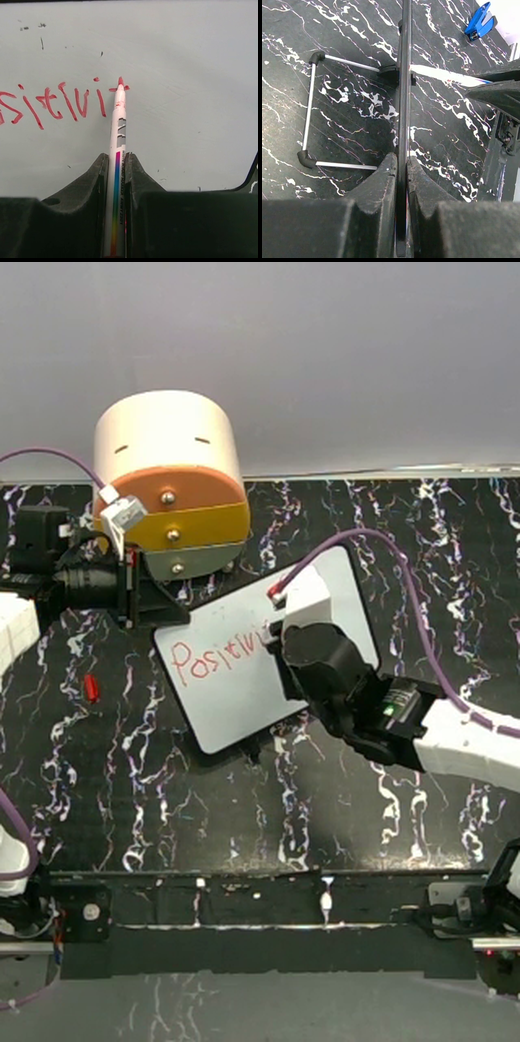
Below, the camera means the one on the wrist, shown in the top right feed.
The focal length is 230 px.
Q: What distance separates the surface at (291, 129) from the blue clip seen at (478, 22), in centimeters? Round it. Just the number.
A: 52
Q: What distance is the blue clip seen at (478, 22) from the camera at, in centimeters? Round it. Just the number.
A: 57
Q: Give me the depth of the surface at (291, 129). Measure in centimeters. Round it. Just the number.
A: 29
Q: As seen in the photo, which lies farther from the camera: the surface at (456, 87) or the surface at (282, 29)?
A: surface at (456, 87)
